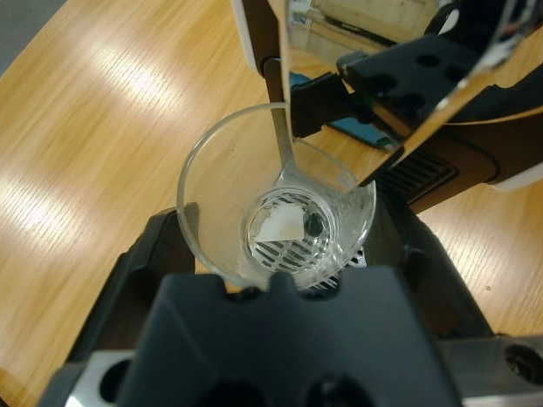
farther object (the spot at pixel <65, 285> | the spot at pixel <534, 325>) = The spot at pixel <65, 285>.
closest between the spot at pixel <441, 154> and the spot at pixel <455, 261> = The spot at pixel <441, 154>.
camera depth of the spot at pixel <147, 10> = 270mm.
